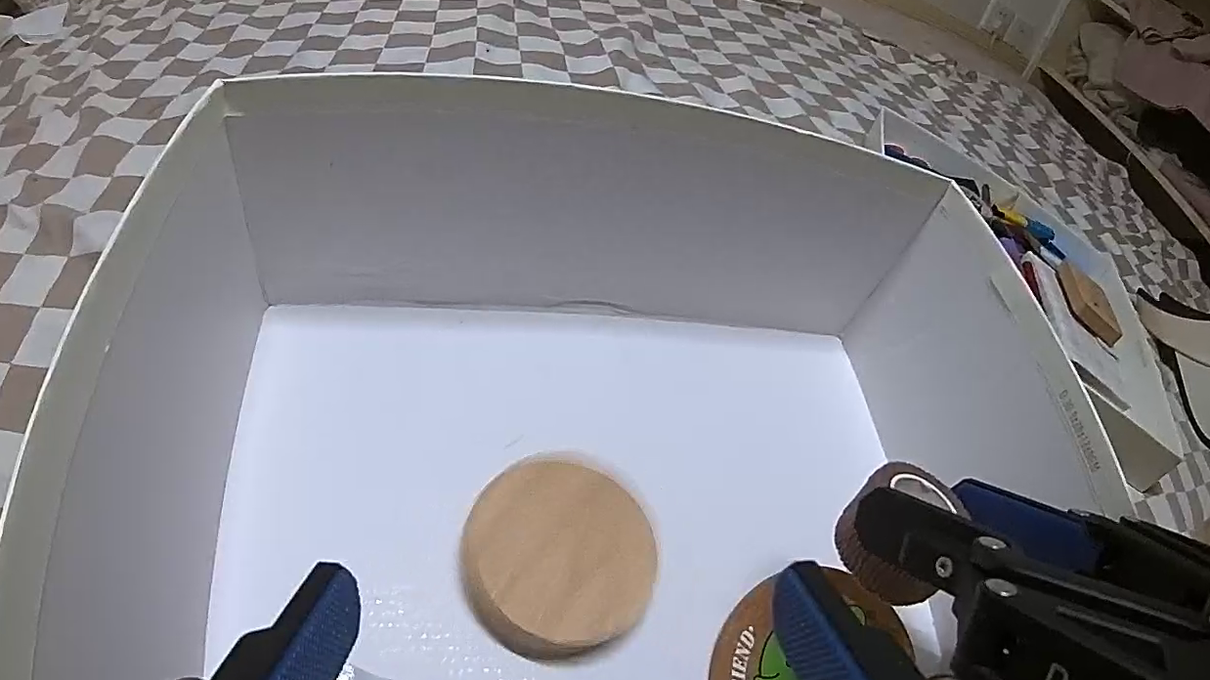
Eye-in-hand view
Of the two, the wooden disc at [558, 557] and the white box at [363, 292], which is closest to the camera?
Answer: The wooden disc
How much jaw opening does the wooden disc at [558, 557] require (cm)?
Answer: 6.6 cm
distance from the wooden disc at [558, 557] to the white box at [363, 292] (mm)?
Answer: 144 mm
